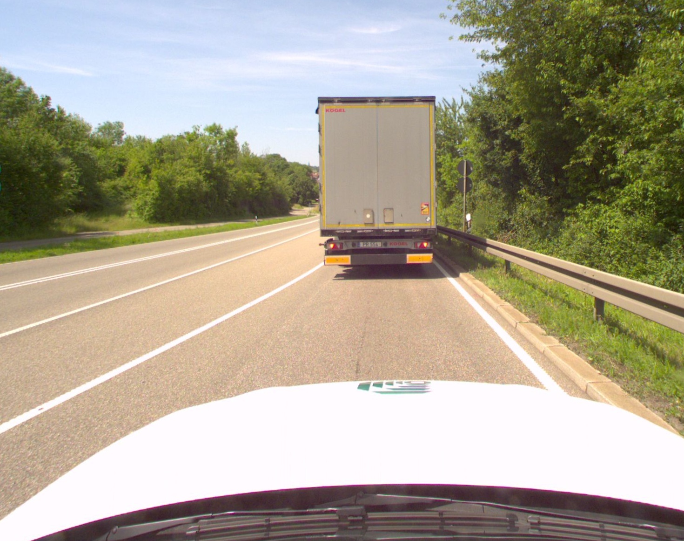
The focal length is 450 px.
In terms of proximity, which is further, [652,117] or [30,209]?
[30,209]

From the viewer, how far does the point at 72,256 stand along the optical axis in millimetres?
17245

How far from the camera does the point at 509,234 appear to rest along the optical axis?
16.3 m

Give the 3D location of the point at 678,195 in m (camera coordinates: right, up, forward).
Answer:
(5.79, 1.24, 7.10)

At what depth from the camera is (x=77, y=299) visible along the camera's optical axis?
28.4 feet

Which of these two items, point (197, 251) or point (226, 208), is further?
point (226, 208)

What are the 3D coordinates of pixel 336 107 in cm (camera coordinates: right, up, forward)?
(-11, 348, 948)

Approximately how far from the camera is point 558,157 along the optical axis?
1293 cm

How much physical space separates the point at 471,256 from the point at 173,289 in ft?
25.8

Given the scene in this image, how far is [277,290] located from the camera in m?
8.99

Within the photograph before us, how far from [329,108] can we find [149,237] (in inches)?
868

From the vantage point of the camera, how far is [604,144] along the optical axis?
9.57 meters

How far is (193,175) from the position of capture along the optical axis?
52993mm

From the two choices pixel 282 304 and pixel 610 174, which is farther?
pixel 610 174

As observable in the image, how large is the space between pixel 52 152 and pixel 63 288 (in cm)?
2478

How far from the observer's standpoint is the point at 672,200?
7.45 meters

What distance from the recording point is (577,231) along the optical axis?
10811mm

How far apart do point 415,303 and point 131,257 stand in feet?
40.6

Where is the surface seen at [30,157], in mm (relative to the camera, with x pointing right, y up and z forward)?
(-19171, 7039, 29554)

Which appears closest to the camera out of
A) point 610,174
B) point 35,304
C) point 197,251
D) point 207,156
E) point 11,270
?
point 35,304

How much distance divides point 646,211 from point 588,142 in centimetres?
284

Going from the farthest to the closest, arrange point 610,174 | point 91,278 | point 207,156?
1. point 207,156
2. point 91,278
3. point 610,174

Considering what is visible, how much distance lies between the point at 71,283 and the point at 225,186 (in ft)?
171
